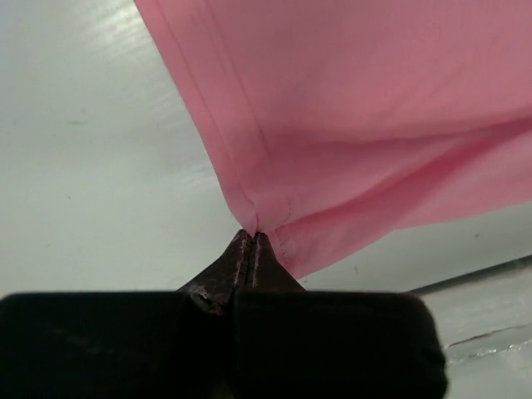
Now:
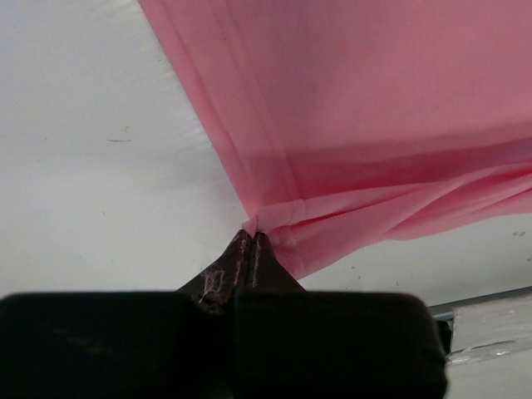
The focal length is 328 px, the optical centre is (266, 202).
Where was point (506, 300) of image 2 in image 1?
[468, 284]
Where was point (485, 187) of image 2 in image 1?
[406, 153]
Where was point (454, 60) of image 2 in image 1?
[348, 36]
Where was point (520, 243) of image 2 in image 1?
[462, 217]
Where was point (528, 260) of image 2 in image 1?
[475, 236]
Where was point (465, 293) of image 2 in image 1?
[426, 277]
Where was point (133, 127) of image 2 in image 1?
[89, 109]
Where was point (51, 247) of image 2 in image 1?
[23, 235]
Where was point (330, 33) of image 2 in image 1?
[240, 18]
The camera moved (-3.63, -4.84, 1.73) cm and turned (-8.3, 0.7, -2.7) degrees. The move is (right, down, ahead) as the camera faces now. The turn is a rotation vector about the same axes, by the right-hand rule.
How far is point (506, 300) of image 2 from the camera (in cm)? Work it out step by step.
In image 1: (468, 284)
Lens distortion: small
Corrected for the turn = (468, 284) rotated by (8.3, -0.7, 2.7) degrees = (454, 243)
Parallax in y = 243 - 300 = -57 px
Pixels from centre = 243 - 202 = 41 px
Depth = (focal length * move down - pixels from centre * move ahead) / parallax = (328 * (-4.84) - 41 * 1.73) / (-57) = (-1587.52 - 70.93) / (-57) = -1658.45 / (-57) = 29.1 cm
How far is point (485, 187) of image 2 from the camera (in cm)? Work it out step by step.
In image 1: (406, 153)
Lens distortion: small
Corrected for the turn = (406, 153) rotated by (8.3, -0.7, 2.7) degrees = (409, 110)
Parallax in y = 110 - 187 = -77 px
Pixels from centre = 110 - 202 = -92 px
Depth = (focal length * move down - pixels from centre * move ahead) / parallax = (328 * (-4.84) - (-92) * 1.73) / (-77) = (-1587.52 - (-159.16)) / (-77) = -1428.36 / (-77) = 18.6 cm
